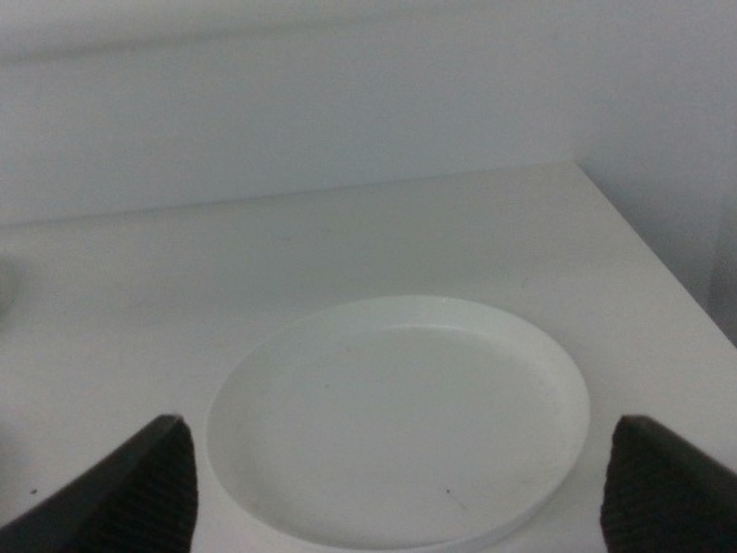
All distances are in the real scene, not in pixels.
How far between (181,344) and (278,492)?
158mm

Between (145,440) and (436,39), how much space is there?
1.770 feet

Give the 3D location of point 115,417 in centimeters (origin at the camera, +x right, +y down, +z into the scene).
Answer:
(-14.1, 7.8, 38.6)

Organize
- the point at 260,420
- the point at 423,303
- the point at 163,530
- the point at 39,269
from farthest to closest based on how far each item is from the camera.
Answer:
1. the point at 39,269
2. the point at 423,303
3. the point at 260,420
4. the point at 163,530

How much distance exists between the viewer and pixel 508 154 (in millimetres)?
638

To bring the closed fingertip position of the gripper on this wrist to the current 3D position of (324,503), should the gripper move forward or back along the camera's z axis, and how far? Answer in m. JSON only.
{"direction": "forward", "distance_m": 0.193}

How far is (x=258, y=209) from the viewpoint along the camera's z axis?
2.083 ft

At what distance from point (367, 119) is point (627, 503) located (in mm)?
537

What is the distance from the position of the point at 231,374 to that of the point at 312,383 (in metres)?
0.05

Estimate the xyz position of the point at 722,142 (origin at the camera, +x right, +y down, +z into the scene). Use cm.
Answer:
(32.0, -12.2, 63.9)

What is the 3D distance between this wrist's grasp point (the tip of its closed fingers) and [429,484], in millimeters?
206

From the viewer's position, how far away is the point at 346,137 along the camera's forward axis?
624mm

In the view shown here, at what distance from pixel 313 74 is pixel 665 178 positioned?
33.9 cm

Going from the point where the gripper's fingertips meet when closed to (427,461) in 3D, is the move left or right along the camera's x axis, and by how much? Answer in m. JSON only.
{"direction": "right", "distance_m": 0.023}

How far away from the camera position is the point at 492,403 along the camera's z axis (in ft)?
1.18

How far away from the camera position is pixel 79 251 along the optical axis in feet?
1.96

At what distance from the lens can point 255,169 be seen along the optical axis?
636 millimetres

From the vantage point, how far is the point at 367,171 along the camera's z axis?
2.103 ft

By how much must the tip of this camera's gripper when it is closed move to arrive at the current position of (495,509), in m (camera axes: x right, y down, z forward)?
(0.049, 0.067, 0.179)

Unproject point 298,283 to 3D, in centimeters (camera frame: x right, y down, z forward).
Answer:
(-5.1, 0.5, 50.2)

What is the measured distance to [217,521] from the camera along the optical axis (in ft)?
1.02

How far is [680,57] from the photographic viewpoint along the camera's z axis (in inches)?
23.68

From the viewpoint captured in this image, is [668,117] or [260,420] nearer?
[260,420]

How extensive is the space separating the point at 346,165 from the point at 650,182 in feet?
0.93

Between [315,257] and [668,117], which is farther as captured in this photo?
[668,117]

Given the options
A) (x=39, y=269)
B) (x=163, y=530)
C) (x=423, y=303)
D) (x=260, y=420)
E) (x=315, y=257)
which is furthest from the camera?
(x=39, y=269)
